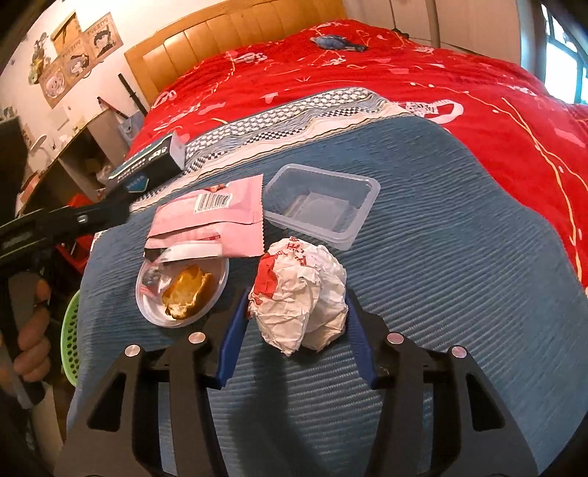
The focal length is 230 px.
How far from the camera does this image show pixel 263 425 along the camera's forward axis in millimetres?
91

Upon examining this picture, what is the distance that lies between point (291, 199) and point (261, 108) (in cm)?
31.8

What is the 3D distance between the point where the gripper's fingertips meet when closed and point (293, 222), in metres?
0.054

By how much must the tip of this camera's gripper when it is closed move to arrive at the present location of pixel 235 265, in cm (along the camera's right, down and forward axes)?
(-4.9, -1.4, 4.4)

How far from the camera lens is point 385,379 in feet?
0.193

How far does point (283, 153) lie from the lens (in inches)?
10.60

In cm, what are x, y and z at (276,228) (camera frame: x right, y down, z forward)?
(-1.6, -0.7, 18.4)

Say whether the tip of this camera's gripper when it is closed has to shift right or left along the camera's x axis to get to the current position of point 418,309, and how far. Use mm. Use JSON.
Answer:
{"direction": "right", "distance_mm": 66}

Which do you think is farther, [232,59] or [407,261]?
[232,59]

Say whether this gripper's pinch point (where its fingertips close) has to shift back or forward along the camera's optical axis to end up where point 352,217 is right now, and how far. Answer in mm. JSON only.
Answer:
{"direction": "forward", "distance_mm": 36}

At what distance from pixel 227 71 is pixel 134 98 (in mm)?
913

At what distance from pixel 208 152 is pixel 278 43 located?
132.4 centimetres

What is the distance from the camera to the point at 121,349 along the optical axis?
5.53 inches

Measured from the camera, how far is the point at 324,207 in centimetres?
17.8

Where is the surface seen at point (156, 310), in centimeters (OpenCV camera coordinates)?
(-11.3, 6.0, 15.2)

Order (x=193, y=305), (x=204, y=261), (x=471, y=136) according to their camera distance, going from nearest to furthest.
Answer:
1. (x=193, y=305)
2. (x=204, y=261)
3. (x=471, y=136)

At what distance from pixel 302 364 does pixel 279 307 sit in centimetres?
4.1

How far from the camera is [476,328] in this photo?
8.6cm

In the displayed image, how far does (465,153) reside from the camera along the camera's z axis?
190 mm

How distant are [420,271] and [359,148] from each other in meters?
0.166

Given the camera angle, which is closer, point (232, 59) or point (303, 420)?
point (303, 420)

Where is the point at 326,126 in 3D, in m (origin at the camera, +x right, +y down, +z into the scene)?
(0.043, -0.156, 0.291)

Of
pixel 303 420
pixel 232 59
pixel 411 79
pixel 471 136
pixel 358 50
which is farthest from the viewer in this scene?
pixel 232 59

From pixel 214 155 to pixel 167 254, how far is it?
0.730 feet

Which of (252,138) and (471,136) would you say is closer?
(471,136)

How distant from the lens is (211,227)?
150 mm

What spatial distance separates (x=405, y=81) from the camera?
0.380 metres
